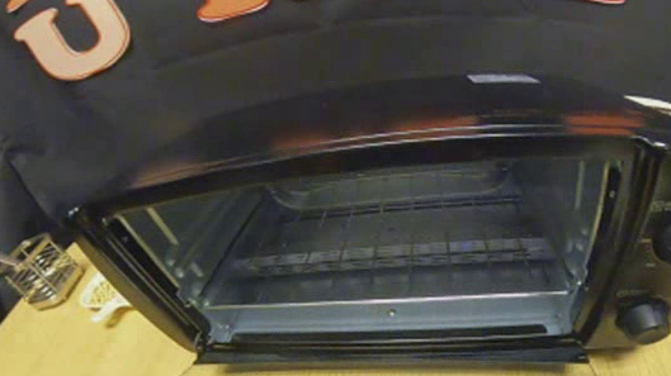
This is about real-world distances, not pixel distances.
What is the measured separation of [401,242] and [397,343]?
12.2cm

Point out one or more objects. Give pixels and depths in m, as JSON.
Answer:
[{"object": "black toaster oven", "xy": [421, 218], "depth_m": 0.381}]

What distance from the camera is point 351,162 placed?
18.8 centimetres

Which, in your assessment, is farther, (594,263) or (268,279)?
(268,279)

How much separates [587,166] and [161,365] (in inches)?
15.27

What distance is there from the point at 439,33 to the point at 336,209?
0.418m

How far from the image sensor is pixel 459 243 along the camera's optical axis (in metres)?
0.339

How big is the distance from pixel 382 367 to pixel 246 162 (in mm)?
192

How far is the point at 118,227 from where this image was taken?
9.23 inches

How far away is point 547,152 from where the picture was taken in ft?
0.521

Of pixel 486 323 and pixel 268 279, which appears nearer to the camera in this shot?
pixel 486 323

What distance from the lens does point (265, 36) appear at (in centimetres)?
67.4

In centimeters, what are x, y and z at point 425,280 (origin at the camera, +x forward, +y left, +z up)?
(31.8, -7.2, -8.2)

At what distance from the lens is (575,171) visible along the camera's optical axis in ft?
0.643

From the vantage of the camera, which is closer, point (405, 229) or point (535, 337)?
point (535, 337)

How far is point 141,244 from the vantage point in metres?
0.250

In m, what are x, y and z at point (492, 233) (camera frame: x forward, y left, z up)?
(0.336, -0.133, -0.039)

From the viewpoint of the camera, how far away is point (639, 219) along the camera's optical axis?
148 mm
